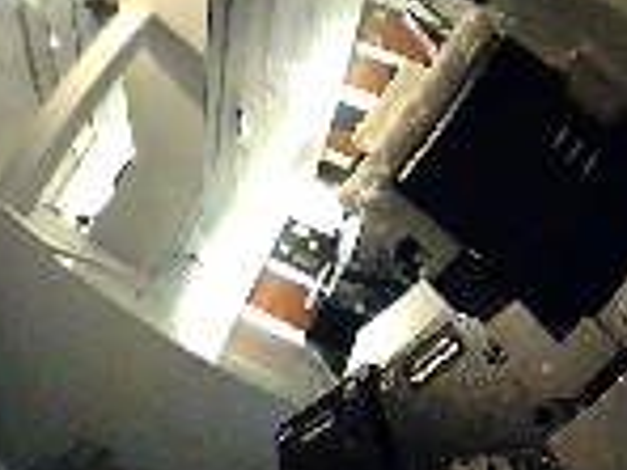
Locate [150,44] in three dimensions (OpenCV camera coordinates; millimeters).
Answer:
(-1982, -2309, 3175)

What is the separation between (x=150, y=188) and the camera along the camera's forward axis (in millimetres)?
4565

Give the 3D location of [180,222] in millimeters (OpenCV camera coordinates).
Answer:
(-1939, -145, 4470)

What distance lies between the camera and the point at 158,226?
444.9cm

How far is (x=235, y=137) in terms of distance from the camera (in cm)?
472.0

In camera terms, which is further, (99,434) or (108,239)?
(108,239)

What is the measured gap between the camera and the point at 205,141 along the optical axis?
13.028ft

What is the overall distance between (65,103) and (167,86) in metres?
1.349

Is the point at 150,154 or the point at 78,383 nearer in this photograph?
the point at 78,383

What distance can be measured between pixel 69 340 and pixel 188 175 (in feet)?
9.918

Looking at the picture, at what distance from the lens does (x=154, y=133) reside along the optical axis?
13.428ft

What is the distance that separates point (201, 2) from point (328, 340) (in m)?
3.617

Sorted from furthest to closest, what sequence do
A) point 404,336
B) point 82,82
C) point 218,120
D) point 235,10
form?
point 218,120, point 235,10, point 82,82, point 404,336

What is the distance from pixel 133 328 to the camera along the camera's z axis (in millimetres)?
2072

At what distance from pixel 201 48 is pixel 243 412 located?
3588 mm

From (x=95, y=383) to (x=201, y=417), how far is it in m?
0.793

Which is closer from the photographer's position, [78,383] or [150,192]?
[78,383]

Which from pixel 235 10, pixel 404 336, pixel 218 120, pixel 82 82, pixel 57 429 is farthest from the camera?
pixel 218 120

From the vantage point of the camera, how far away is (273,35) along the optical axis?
4.260m

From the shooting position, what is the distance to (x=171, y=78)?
3.450 m

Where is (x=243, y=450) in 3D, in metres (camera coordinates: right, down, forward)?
(-0.412, 1.455, 1.932)

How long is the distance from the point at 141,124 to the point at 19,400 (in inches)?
147.92

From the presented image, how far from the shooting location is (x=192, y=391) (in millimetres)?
2004
